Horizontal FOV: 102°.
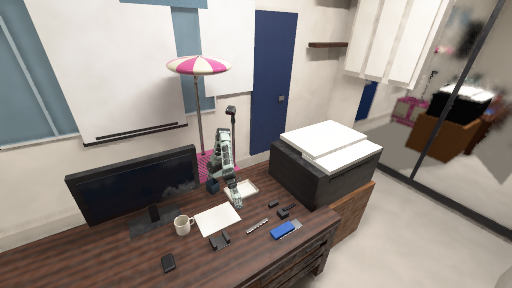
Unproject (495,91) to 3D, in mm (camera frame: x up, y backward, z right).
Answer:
(546, -2181, 2492)

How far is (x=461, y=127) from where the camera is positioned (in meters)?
2.474

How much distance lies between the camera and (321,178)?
153.9cm

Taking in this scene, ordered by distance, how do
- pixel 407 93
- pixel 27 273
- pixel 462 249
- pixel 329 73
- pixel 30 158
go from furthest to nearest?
pixel 329 73 > pixel 407 93 > pixel 462 249 > pixel 30 158 > pixel 27 273

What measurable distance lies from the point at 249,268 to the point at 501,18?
3219 mm

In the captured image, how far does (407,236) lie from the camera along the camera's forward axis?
7.956ft

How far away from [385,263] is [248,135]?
2337 millimetres

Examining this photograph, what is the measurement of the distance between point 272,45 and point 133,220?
2556mm

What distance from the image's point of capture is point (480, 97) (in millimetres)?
2283

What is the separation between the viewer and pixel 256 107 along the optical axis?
10.322 feet

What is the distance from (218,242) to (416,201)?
9.553 feet

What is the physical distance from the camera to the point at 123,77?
207.1 centimetres

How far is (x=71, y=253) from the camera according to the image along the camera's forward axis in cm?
133.9

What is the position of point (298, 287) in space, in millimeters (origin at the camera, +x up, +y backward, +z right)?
(-1309, -1913, 388)

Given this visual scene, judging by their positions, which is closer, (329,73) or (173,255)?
(173,255)

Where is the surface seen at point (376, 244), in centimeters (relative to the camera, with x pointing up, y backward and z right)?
(-111.3, -232.1, 133.4)

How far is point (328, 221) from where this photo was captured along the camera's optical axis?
5.345 feet

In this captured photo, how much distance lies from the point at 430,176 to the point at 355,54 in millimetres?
2025

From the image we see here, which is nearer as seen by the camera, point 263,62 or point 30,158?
point 30,158

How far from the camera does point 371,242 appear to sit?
234.1 cm

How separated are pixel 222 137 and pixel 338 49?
3.064m

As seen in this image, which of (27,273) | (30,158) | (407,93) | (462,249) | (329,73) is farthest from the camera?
(329,73)
